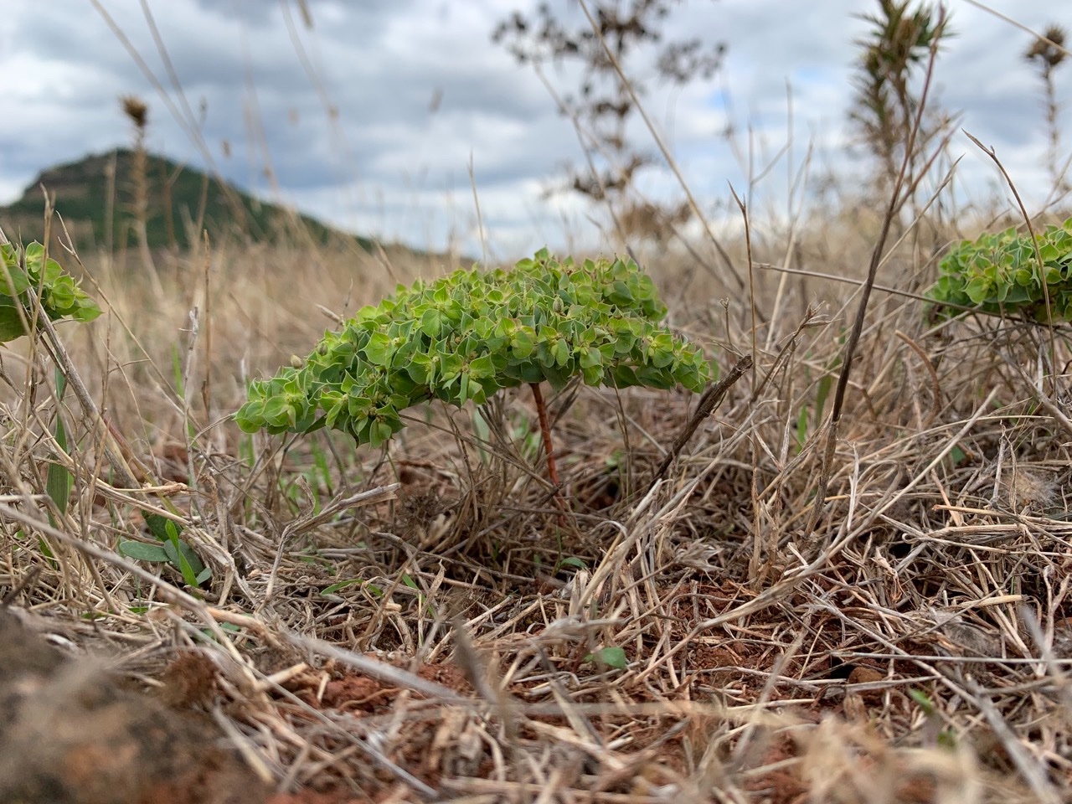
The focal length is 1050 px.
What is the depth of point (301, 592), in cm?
35.1
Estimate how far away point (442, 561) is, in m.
0.364
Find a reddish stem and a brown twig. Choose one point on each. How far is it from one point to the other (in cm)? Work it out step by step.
Reddish stem: pixel (547, 442), depth ≈ 36.6 cm
Brown twig: pixel (701, 415), depth ≈ 34.4 cm
Difference in the image plane ≈ 5.1 cm
Depth difference = 36.6 − 34.4 = 2.2 cm
Straight-line distance = √(difference in the image plane² + depth difference²) = √(5.1² + 2.2²) = 5.6 cm
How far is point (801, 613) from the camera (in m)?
0.325
